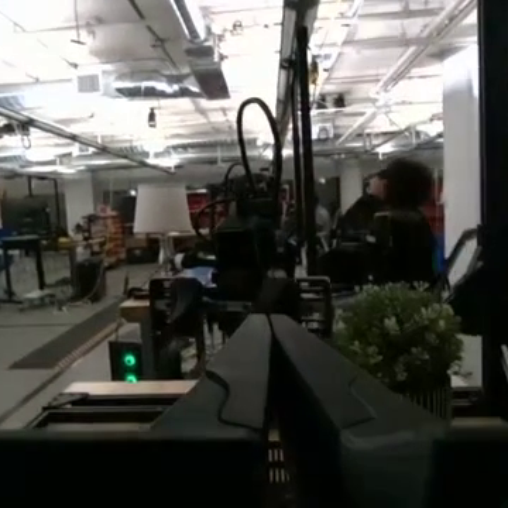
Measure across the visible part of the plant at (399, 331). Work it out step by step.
True size ≈ 13.8 cm
Endpoints: (355, 299), (452, 370)
Apparent size = √((452 - 355)² + (370 - 299)²) = 120 px
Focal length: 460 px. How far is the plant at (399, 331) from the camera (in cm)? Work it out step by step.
Distance from the camera = focal length × true size / apparent size = 460 × 13.8 / 120 = 52.9 cm
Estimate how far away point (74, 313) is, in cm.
511.3
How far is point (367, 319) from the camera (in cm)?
55.9
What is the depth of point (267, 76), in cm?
497.1
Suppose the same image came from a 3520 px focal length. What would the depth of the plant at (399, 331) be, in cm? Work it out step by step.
Distance from the camera = focal length × true size / apparent size = 3520 × 13.8 / 120 = 404.8 cm
